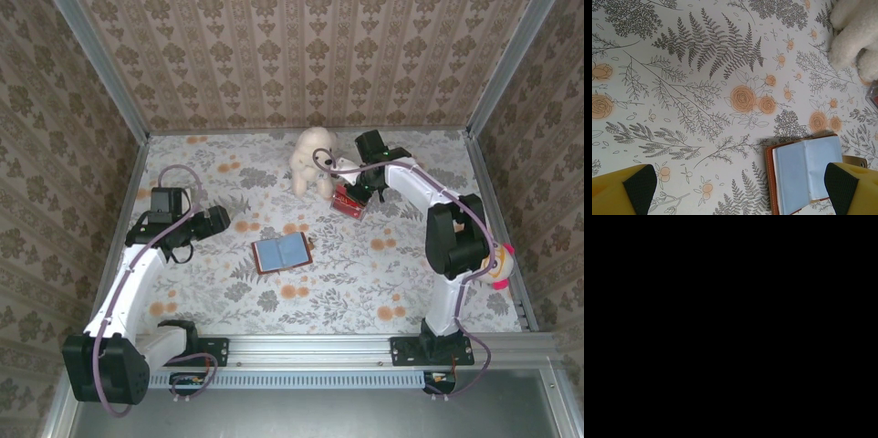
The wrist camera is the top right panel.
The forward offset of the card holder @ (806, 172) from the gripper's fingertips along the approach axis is 13.2 centimetres.
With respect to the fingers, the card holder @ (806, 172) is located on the right.
